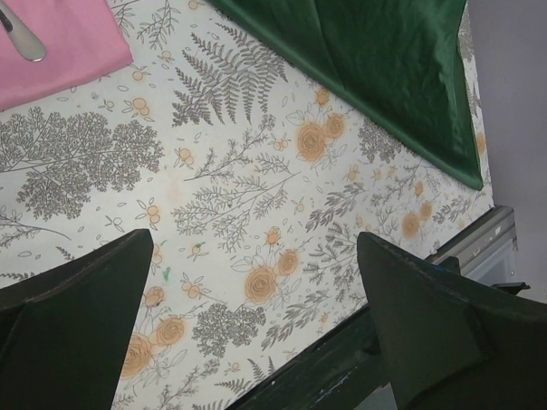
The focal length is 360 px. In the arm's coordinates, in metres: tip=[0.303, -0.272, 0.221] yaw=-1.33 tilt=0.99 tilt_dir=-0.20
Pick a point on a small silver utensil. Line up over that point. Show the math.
Small silver utensil: at (29, 45)
Going straight down, the gripper lands at: (135, 211)
Offset right in the picture ≈ -0.080 m
Offset up in the picture ≈ 0.129 m
Picture right, in the arm's axes = (cos(yaw), sin(yaw)) = (cos(-1.33), sin(-1.33)) = (0.238, -0.971)
Picture up, in the arm's axes = (-sin(yaw), cos(yaw)) = (0.971, 0.238)
Move = offset right × picture right + offset up × picture up = -0.080 × (0.238, -0.971) + 0.129 × (0.971, 0.238) = (0.106, 0.108) m
Target = tip + move = (0.303, -0.272) + (0.106, 0.108) = (0.409, -0.164) m
Distance to move = √(0.106² + 0.108²) = 0.151 m
Already lined up (within 0.02 m)? 0.151 ≥ 0.02, so no
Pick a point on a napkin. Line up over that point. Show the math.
Napkin: at (65, 9)
Going straight down, the gripper lands at: (135, 211)
Offset right in the picture ≈ -0.056 m
Offset up in the picture ≈ 0.159 m
Picture right, in the arm's axes = (cos(yaw), sin(yaw)) = (cos(-1.33), sin(-1.33)) = (0.238, -0.971)
Picture up, in the arm's axes = (-sin(yaw), cos(yaw)) = (0.971, 0.238)
Move = offset right × picture right + offset up × picture up = -0.056 × (0.238, -0.971) + 0.159 × (0.971, 0.238) = (0.141, 0.092) m
Target = tip + move = (0.303, -0.272) + (0.141, 0.092) = (0.444, -0.180) m
Distance to move = √(0.141² + 0.092²) = 0.168 m
Already lined up (within 0.02 m)? 0.168 ≥ 0.02, so no
